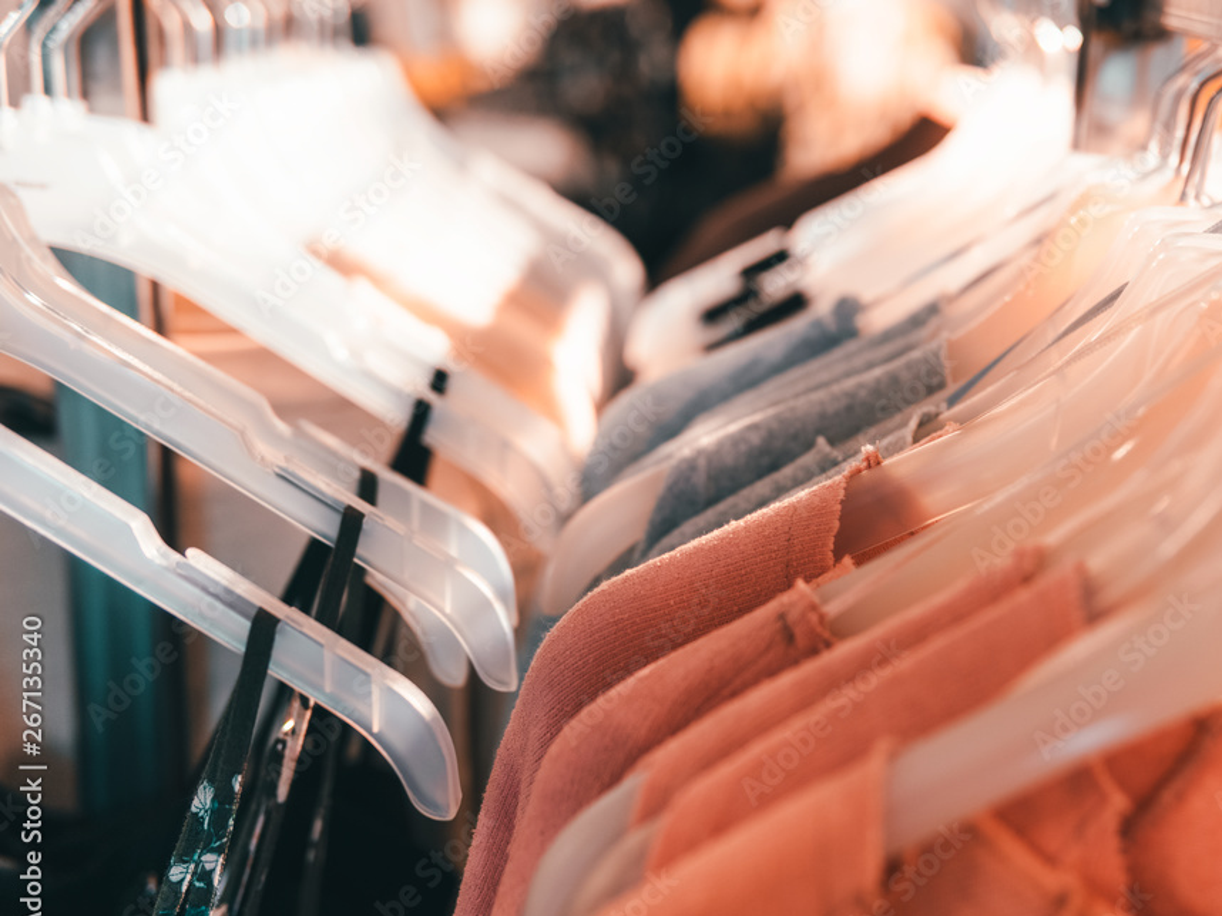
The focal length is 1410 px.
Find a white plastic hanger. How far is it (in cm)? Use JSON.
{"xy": [413, 222], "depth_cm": 70.0}
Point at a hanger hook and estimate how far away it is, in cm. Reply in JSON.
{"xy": [1211, 126], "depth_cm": 44.9}
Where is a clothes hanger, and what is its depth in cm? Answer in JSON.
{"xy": [635, 506], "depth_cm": 45.5}
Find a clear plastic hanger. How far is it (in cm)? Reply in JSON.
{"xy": [1056, 415], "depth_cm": 35.1}
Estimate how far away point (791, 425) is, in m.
0.456
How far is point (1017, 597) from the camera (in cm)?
29.0
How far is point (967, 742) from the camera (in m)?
0.281
